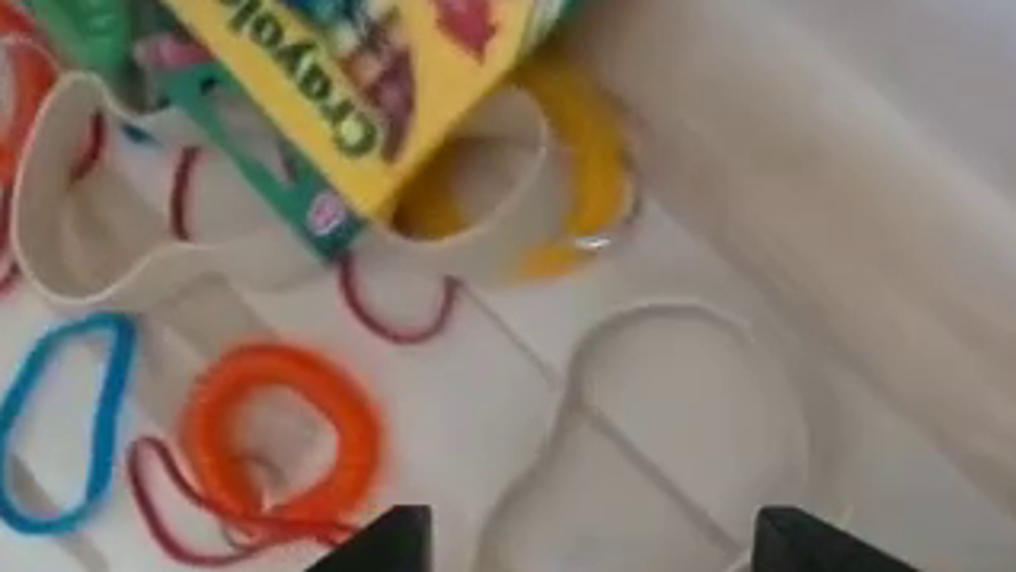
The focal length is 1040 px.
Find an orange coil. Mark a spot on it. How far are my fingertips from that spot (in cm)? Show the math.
Where the fingertips would meet: at (597, 545), depth: about 10.9 cm
Orange coil: at (263, 365), depth: about 25.9 cm
Forward = object depth - fingertip depth = 25.9 - 10.9 = 15.0 cm
Right of the fingertips: about -6.8 cm
Down from the fingertips: about -1.9 cm
Total distance = sqrt(forward^2 + right^2 + down^2) = sqrt(15.0^2 + (-6.8)^2 + (-1.9)^2) = 16.6 cm
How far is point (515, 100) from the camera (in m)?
0.218
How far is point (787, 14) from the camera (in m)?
0.206
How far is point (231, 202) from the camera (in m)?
0.259
